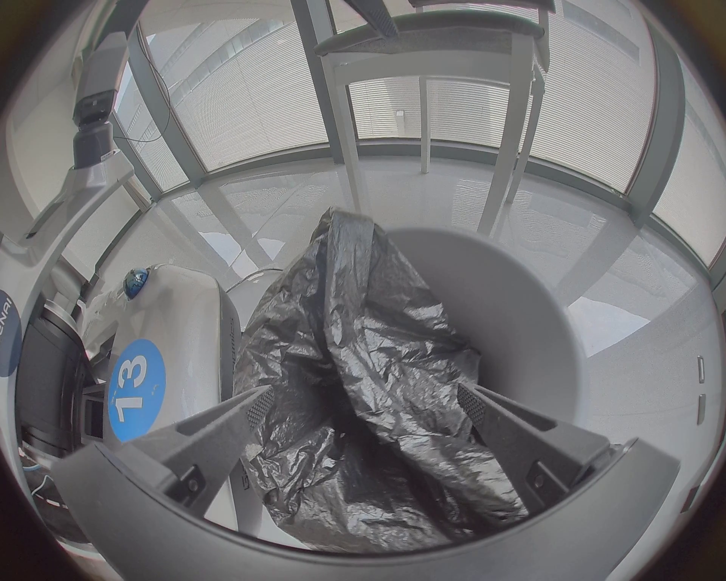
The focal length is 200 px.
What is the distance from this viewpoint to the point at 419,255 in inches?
5.85

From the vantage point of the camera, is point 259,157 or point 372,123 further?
point 259,157

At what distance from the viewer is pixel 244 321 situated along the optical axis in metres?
0.428

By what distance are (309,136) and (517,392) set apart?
4.169 feet

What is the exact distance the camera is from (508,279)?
0.126 m

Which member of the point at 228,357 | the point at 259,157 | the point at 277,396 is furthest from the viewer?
the point at 259,157

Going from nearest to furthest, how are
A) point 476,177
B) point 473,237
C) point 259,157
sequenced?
point 473,237, point 476,177, point 259,157

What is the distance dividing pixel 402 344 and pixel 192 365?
18.0cm

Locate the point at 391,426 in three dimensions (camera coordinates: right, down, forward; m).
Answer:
(0.015, 0.069, 0.087)

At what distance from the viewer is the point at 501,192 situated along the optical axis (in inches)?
9.36

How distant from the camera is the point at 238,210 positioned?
30.42 inches

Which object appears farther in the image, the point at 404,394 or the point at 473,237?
the point at 473,237

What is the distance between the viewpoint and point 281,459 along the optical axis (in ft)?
0.272

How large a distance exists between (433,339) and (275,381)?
0.396 feet

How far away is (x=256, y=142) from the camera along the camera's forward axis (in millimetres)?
961

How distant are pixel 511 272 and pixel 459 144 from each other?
0.891 meters

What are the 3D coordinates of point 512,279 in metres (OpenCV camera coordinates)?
(0.111, -0.009, 0.123)

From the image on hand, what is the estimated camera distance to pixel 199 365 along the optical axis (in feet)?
0.440

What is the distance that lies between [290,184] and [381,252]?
2.845ft

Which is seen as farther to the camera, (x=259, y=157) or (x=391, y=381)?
(x=259, y=157)

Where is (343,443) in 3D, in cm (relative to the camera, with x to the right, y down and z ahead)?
(-1.3, 10.0, 10.8)

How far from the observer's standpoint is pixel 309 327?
134mm

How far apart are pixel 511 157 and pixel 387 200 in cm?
43.4
